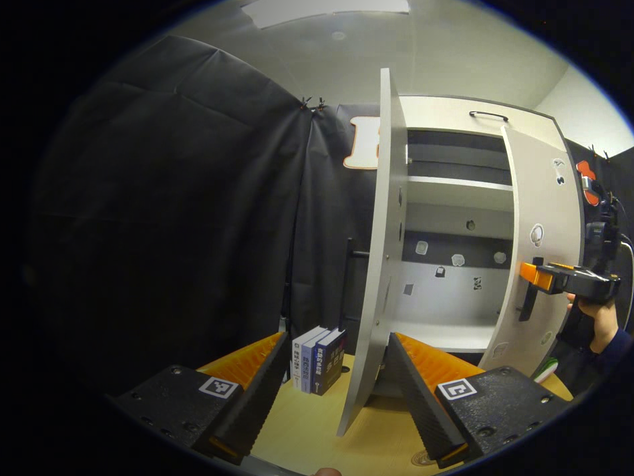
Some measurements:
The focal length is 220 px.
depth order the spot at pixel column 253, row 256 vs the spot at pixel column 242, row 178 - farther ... The spot at pixel column 253, row 256.
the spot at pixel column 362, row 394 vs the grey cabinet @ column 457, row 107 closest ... The spot at pixel column 362, row 394.
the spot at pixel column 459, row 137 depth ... 39.0 cm.
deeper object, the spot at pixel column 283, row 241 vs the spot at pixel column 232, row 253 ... The spot at pixel column 283, row 241.
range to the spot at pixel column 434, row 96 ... 38.1 cm.
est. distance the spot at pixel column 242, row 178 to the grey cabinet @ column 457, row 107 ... 63.6 cm.
